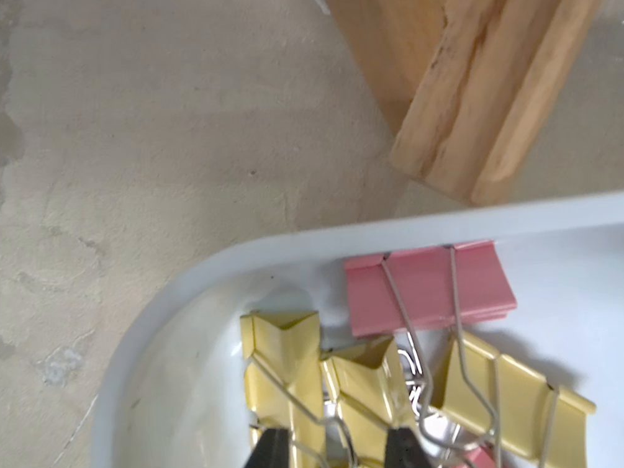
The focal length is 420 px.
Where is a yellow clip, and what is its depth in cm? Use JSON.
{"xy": [361, 371], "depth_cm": 13.6}
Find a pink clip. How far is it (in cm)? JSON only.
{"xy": [419, 267], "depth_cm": 13.6}
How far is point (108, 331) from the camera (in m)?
0.155
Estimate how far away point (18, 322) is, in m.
0.157
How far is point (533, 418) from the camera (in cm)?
13.4
